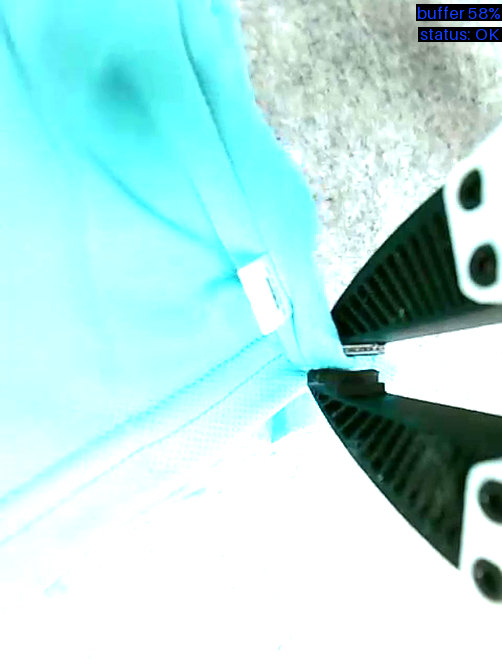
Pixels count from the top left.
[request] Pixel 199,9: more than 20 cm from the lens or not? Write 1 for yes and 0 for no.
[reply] 0
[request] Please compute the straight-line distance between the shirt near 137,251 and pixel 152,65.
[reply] ~4.5 cm
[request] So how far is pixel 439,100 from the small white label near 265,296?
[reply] ~12.2 cm
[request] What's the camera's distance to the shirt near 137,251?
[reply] ~11.4 cm
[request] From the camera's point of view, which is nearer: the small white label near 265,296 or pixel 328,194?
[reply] The small white label near 265,296
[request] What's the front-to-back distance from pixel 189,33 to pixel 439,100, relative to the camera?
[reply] ~6.4 cm
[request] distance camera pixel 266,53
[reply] ~14.4 cm
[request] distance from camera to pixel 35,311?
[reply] ~10.2 cm
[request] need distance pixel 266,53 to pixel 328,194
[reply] ~4.5 cm
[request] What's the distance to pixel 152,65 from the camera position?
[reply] ~11.5 cm
